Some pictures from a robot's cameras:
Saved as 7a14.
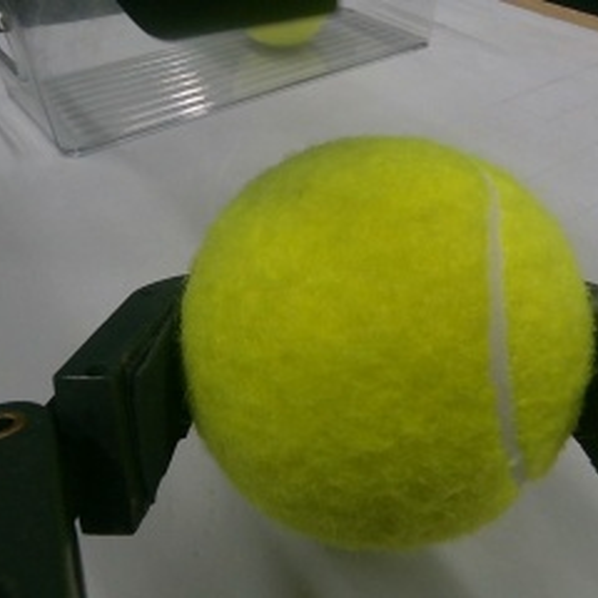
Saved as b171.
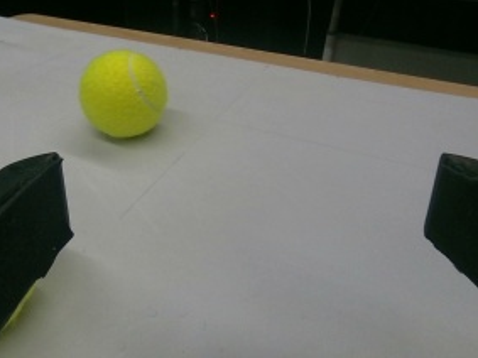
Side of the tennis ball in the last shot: left.
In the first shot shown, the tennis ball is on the right.
